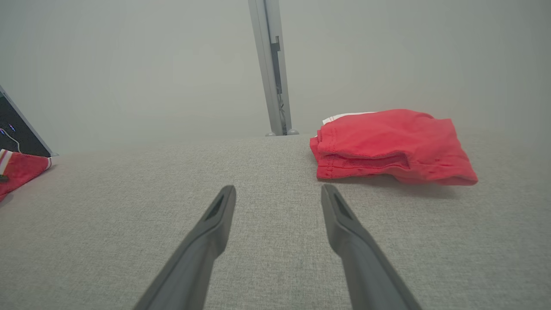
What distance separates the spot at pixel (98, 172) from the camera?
roughly 36.2 cm

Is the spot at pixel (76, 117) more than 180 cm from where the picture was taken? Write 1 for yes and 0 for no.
0

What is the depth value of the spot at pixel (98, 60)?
roughly 64.6 cm

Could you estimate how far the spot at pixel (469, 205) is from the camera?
roughly 20.1 cm

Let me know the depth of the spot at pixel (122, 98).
roughly 71.4 cm

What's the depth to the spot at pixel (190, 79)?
roughly 64.8 cm

